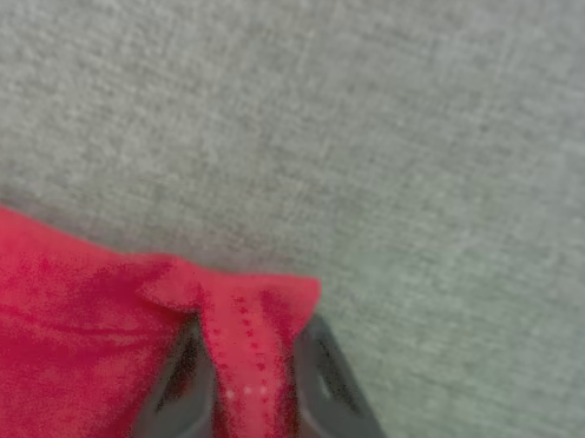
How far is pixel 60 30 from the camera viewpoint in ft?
0.266

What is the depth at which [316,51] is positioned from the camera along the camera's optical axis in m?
0.090

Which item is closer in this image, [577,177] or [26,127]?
[26,127]

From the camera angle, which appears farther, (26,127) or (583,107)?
(583,107)

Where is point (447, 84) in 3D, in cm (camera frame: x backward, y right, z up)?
(-9.5, 2.4, 2.1)

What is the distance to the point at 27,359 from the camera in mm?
79

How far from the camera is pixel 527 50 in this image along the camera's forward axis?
0.098m

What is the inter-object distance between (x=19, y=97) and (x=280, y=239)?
4.2 cm

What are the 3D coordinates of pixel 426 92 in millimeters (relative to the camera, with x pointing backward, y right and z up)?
(-94, 20, 19)

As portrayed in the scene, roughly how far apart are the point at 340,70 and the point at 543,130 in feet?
0.116

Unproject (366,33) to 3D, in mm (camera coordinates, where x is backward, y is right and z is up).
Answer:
(-92, 11, 28)

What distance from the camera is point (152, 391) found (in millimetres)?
73

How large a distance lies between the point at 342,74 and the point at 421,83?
0.013 m

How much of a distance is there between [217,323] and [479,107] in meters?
0.054

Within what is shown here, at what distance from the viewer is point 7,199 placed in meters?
0.079

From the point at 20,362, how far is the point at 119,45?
0.048m

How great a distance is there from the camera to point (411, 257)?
0.307ft

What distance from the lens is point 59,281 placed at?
0.252 ft

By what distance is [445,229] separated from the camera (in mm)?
95
